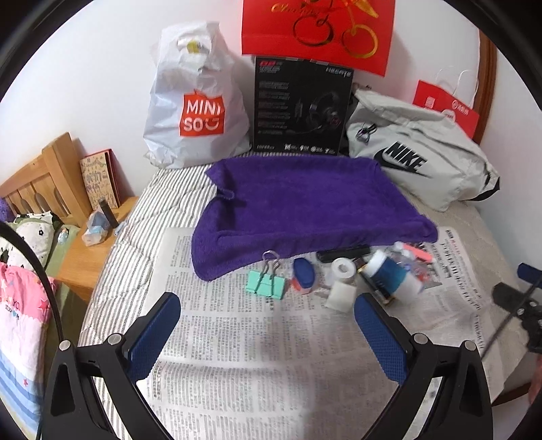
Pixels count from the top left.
Q1. Find out if the spot at pixel (x=192, y=86) is farther than 40 cm from the camera
A1. no

Q2. Out of the spot at pixel (x=164, y=123) and the spot at pixel (x=404, y=288), which one is the farther away? Tell me briefly.
A2. That would be the spot at pixel (x=164, y=123).

Q3. What distance is there between the spot at pixel (x=192, y=86) and the spot at pixel (x=287, y=163)? Tell me briefly.
A3. Somewhere around 23.7 cm.

Q4. Which is nearer to the camera, would you say: the spot at pixel (x=287, y=163) or the spot at pixel (x=439, y=285)? Tell me briefly.
A4. That's the spot at pixel (x=439, y=285).

Q5. Let me know whether the spot at pixel (x=382, y=145) is farther from the camera than 90 cm.
A5. no

